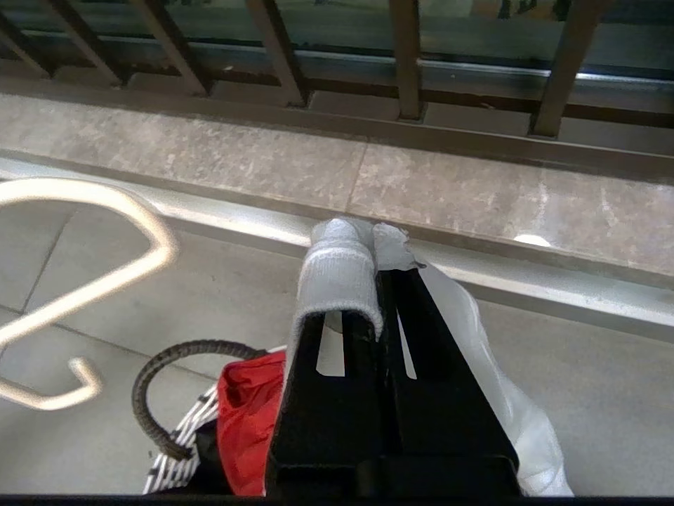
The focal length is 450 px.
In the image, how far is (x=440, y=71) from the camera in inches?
18.80

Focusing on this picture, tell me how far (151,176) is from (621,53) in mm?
545

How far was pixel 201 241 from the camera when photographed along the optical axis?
2.879ft

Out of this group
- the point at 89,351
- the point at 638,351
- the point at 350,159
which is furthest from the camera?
the point at 89,351

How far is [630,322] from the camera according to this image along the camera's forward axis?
61.9cm

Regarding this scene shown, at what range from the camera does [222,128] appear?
0.60 m

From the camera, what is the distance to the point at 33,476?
783 millimetres

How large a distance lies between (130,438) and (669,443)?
2.692 ft

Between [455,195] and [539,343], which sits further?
[539,343]

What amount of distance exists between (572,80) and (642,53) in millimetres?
96

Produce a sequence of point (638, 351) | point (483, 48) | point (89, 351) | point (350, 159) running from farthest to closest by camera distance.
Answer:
point (89, 351), point (638, 351), point (350, 159), point (483, 48)

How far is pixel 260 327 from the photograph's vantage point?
2.602ft

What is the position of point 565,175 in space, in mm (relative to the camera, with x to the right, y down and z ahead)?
(238, -81, 478)

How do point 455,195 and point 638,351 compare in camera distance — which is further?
point 638,351

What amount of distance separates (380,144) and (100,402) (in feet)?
2.25

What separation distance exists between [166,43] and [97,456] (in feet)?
2.27

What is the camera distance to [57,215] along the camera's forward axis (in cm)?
98.3

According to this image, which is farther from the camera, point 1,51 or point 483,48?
point 1,51

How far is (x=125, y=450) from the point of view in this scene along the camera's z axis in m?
0.77

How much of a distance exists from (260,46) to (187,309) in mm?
512

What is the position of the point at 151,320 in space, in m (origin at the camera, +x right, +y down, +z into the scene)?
(-0.350, 0.128, 0.843)

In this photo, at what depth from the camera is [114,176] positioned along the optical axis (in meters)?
0.64

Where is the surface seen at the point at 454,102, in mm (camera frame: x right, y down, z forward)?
(122, -156, 475)
